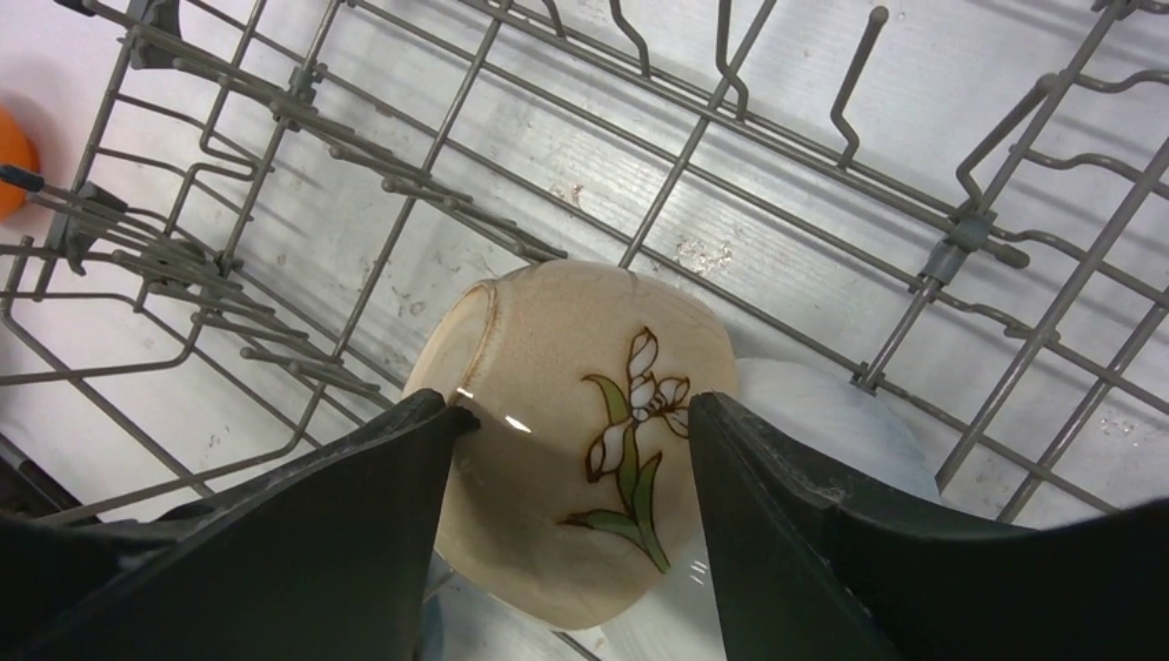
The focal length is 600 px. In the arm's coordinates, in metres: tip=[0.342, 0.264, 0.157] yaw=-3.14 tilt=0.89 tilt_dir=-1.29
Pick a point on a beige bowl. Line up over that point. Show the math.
Beige bowl: at (579, 441)
Where the gripper would land: (567, 402)
Error right in the picture: about 0.004 m
Error up in the picture: about -0.009 m
Picture right, in the arm's axes = (cos(yaw), sin(yaw)) = (cos(-3.14), sin(-3.14)) = (-1.000, -0.002)
Picture up, in the arm's axes = (-sin(yaw), cos(yaw)) = (0.002, -1.000)
Move = error right * picture right + error up * picture up = 0.004 * (-1.000, -0.002) + (-0.009) * (0.002, -1.000) = (-0.004, 0.009) m
Target = tip + move = (0.342, 0.264) + (-0.004, 0.009) = (0.338, 0.273) m
Distance to move = sqrt((-0.004)^2 + 0.009^2) = 0.010 m
Lined up before moving (within 0.02 m)? 0.010 < 0.02, so yes
